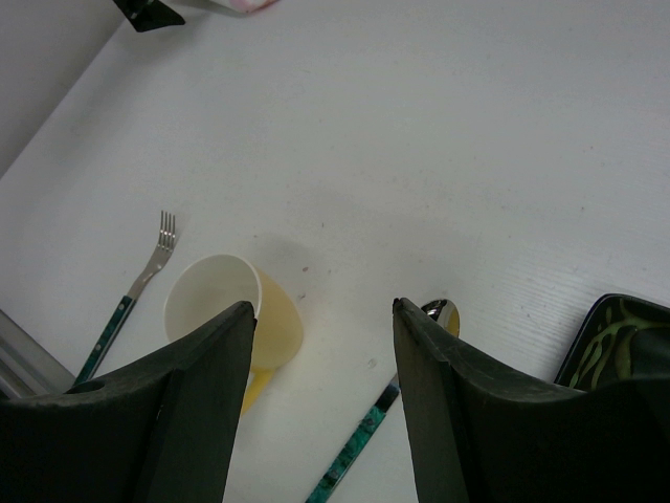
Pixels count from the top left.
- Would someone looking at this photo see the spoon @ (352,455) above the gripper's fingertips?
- no
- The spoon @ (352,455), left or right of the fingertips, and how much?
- right by 1.7 centimeters
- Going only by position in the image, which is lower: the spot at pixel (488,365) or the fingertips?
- the spot at pixel (488,365)
